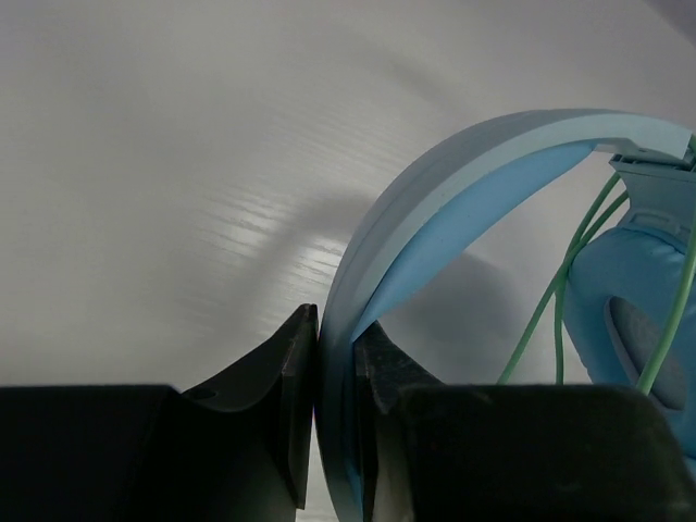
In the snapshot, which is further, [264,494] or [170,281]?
[170,281]

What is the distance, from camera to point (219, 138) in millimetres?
204

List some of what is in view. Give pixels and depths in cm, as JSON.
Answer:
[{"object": "light blue headband", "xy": [435, 185], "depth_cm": 9.8}]

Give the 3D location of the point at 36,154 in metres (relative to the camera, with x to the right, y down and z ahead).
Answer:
(-0.129, -0.046, 0.172)

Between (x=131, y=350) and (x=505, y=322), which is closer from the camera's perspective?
(x=131, y=350)

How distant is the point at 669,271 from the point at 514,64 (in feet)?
0.664

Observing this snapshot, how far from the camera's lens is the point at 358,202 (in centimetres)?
23.5

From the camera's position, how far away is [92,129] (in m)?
0.181

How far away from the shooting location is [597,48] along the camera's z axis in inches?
13.32

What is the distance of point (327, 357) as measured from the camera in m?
0.112

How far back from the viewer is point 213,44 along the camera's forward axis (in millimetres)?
206

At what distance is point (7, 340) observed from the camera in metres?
0.164

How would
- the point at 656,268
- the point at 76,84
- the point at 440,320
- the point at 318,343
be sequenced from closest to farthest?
the point at 318,343 → the point at 656,268 → the point at 76,84 → the point at 440,320

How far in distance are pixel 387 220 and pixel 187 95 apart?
0.480 ft

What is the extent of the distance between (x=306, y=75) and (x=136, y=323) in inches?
5.94

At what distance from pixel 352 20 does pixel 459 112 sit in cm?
8.6

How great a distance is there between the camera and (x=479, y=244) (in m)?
0.270

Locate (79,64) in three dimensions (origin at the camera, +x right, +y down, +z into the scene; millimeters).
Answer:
(-117, -87, 181)
